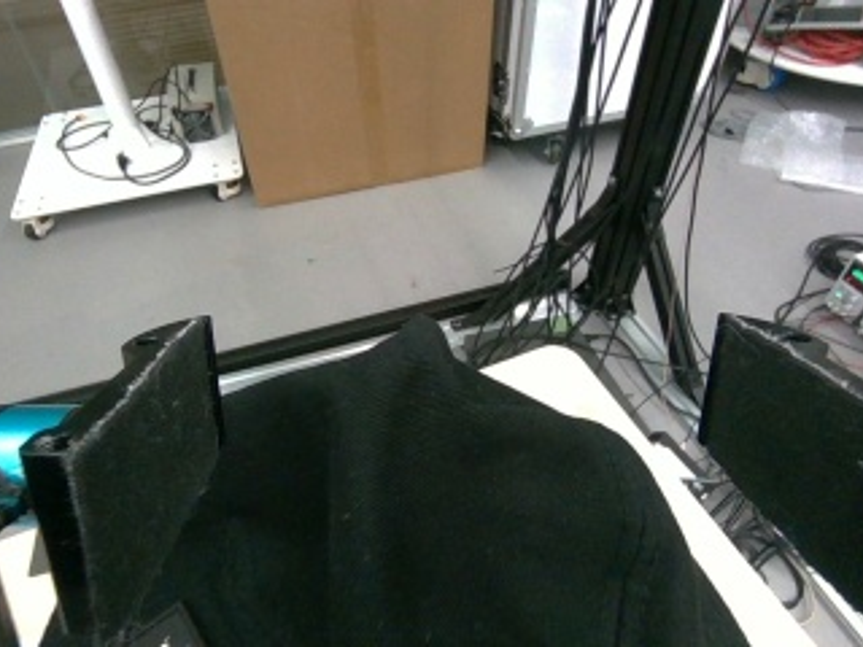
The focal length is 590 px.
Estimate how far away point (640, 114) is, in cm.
108.2
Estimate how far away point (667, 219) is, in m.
1.724
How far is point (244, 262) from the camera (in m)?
1.619
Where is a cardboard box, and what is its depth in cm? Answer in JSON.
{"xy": [357, 74], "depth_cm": 160.6}
